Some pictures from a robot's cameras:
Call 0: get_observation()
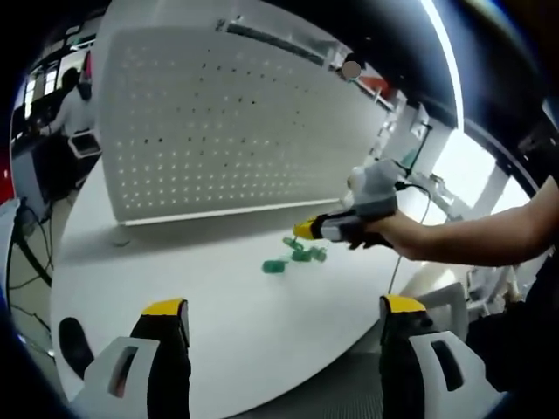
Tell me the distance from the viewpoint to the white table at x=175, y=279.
26.1 cm
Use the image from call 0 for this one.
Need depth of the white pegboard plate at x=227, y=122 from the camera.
28.9 cm
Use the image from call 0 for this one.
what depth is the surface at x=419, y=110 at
139.3 cm
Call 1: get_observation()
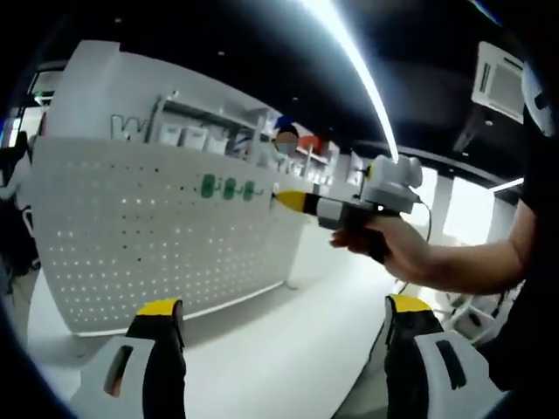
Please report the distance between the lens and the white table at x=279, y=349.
33.8 cm
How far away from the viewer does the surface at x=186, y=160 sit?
27.5 cm
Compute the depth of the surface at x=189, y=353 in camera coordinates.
25.9 cm
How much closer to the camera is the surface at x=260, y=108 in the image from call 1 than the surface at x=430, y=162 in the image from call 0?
90.9 cm
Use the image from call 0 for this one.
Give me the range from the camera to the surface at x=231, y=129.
30.2 cm
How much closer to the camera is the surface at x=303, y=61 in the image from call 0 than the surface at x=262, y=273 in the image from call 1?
26.9 cm
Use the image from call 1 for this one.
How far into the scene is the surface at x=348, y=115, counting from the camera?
331.8 cm
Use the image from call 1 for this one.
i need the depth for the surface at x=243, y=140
305.9 cm
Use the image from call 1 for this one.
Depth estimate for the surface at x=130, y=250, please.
23.0 cm
